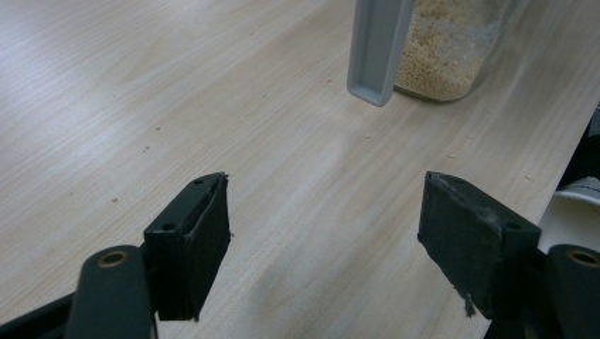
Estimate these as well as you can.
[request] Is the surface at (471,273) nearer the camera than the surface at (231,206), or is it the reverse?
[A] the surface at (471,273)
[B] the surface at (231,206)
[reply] [A] the surface at (471,273)
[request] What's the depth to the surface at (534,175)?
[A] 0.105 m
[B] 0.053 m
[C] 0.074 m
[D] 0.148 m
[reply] [D] 0.148 m
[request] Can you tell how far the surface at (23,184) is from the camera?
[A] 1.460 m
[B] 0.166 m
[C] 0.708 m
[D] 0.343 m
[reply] [B] 0.166 m
